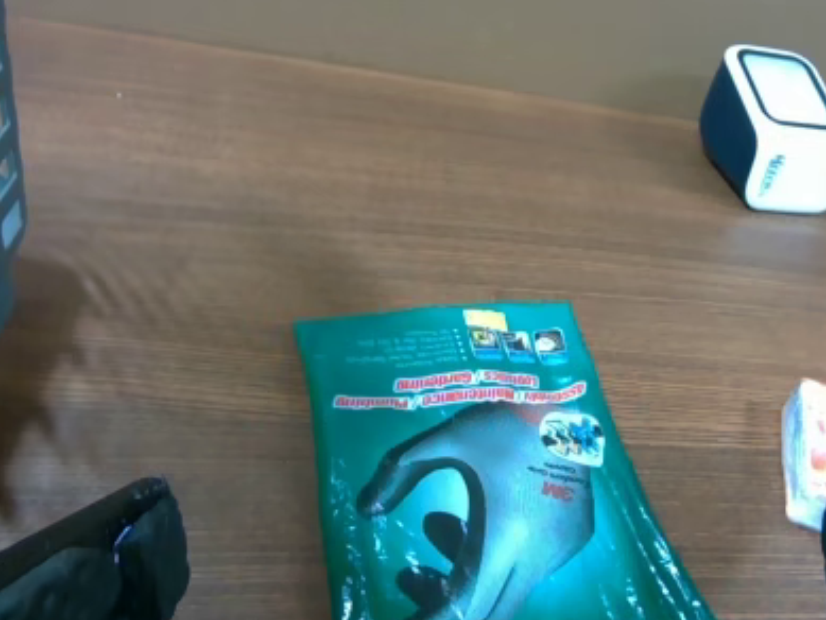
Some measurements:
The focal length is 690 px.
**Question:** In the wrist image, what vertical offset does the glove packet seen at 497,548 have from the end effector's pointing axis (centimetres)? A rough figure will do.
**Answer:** down 12 cm

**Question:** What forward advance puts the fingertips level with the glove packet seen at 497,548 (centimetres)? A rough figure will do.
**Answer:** roughly 11 cm

